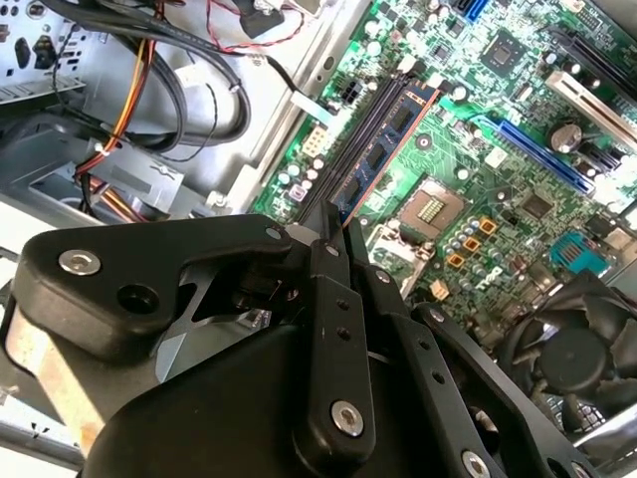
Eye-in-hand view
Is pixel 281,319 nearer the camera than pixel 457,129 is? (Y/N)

Y.

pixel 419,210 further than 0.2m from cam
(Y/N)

Y.

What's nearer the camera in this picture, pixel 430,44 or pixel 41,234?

Pixel 41,234.

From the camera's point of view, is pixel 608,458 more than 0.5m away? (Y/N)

N.

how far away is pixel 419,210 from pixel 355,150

0.071m.

